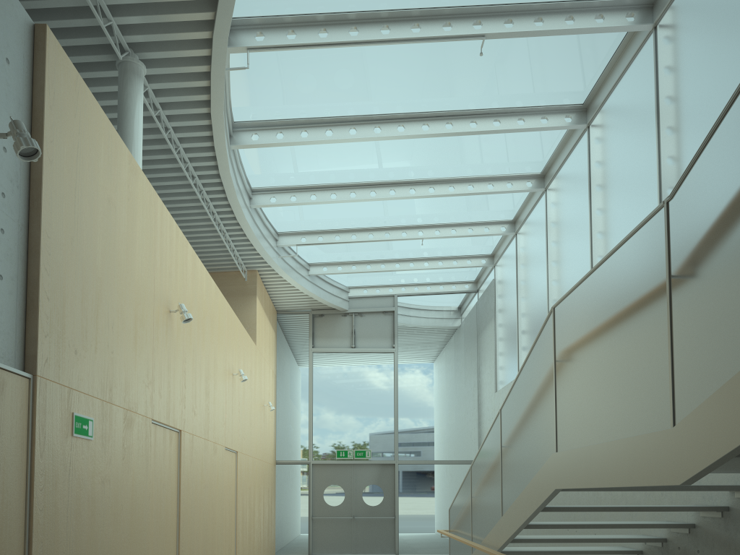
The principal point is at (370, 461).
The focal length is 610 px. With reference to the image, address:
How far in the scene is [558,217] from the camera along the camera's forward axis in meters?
8.81

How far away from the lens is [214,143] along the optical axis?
272 inches

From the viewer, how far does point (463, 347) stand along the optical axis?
568 inches

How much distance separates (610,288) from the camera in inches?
129

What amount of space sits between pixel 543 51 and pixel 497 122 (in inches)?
52.0

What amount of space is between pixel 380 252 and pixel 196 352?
638 cm

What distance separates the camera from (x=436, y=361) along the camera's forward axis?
1440cm

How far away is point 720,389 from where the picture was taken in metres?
2.26

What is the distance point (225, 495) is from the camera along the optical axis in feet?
28.6

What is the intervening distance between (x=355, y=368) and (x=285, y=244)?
3963 mm

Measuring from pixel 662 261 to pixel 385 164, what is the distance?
274 inches

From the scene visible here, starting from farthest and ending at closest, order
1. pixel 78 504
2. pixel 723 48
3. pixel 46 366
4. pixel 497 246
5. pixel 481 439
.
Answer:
pixel 481 439, pixel 497 246, pixel 723 48, pixel 78 504, pixel 46 366

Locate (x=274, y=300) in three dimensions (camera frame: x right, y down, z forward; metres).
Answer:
(-2.10, -3.52, 13.47)

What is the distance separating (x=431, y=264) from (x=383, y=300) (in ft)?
6.42

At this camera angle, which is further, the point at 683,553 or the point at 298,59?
the point at 298,59

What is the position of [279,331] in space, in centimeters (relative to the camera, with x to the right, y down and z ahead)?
(-212, -303, 1434)

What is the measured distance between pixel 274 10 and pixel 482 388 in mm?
9216

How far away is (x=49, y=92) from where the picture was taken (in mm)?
3602

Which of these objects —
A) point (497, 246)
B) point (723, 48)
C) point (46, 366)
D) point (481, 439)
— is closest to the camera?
point (46, 366)

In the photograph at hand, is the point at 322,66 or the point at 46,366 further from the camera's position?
the point at 322,66

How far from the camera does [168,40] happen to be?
17.5ft

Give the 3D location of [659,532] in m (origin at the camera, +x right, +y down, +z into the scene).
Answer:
(2.76, 0.68, 5.85)

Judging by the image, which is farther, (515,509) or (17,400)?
(515,509)
